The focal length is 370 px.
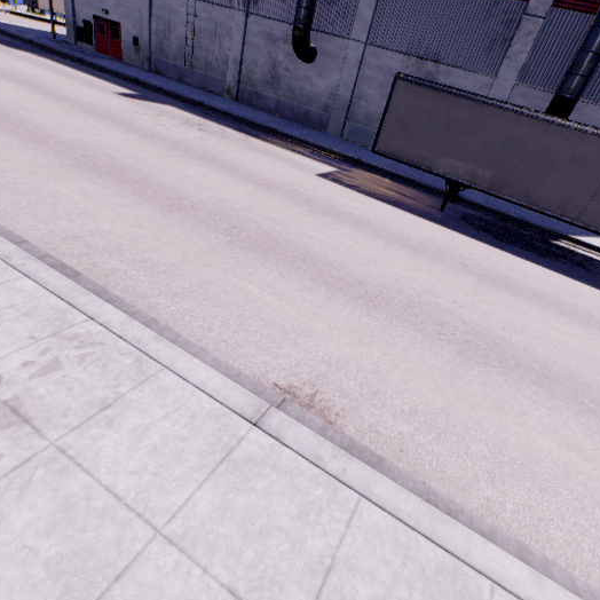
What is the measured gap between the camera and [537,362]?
6627 mm

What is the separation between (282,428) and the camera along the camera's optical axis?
152 inches

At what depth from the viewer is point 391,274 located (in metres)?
8.34

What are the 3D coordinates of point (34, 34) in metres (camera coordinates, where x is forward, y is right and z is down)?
(28.68, -20.26, -20.34)

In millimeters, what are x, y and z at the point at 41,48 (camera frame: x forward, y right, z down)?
(24785, -17057, -16667)

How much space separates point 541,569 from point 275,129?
19.9m

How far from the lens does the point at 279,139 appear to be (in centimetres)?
1871

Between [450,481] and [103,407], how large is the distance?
150 inches

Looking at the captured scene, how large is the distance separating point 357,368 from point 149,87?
23590mm

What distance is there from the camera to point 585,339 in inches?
309

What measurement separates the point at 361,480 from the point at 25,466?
2900 millimetres

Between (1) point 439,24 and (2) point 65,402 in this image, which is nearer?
(2) point 65,402

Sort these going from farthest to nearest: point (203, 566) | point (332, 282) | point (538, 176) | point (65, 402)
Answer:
point (538, 176)
point (332, 282)
point (65, 402)
point (203, 566)

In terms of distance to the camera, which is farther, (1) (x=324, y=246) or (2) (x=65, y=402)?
(1) (x=324, y=246)

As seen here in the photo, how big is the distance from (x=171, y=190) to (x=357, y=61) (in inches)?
641

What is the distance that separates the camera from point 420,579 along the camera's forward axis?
2.98m

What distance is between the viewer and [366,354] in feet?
18.7

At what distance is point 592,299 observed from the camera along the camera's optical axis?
394 inches

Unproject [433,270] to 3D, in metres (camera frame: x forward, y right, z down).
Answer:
(9.07, 3.37, -0.73)

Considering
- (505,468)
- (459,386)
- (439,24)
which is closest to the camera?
(505,468)

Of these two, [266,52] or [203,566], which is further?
[266,52]

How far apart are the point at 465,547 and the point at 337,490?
1.22 meters

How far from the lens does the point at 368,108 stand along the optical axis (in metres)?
21.0
